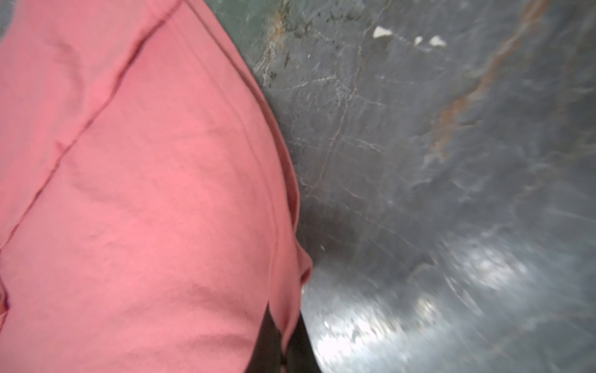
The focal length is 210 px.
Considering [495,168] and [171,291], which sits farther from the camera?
[171,291]

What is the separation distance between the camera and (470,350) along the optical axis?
9.5 cm

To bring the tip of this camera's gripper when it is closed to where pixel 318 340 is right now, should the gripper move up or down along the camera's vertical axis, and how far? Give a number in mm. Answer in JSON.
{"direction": "down", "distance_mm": 33}

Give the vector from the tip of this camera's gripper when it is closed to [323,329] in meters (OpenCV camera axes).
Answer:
(0.023, 0.026, 0.025)

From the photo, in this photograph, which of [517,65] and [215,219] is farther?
[215,219]

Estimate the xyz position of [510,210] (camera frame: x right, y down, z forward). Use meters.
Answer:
(0.094, 0.009, 0.087)

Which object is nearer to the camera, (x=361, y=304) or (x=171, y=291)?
(x=361, y=304)

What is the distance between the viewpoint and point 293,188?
0.396 feet

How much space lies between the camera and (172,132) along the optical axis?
0.14m

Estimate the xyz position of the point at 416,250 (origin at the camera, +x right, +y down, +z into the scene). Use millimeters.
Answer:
(63, 29, 100)

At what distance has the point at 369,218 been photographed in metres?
0.11

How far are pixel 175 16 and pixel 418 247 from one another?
190 millimetres

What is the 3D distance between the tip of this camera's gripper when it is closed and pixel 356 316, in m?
0.05

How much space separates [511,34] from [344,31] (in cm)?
6.7

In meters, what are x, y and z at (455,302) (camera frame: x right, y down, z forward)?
(0.079, 0.050, 0.096)

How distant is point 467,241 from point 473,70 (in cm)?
6.9

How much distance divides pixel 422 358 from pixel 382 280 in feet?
0.13

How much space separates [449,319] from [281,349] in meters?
0.09

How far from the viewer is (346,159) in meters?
0.11

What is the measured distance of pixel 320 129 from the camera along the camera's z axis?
0.373 ft

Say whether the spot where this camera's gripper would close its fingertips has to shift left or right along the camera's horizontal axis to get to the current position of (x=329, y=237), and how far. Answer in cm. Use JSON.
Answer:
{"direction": "right", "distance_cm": 2.5}

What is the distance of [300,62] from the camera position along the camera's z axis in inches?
4.54

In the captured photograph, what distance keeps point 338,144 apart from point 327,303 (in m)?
0.08

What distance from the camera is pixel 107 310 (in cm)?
15.8

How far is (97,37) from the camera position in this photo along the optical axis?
146mm
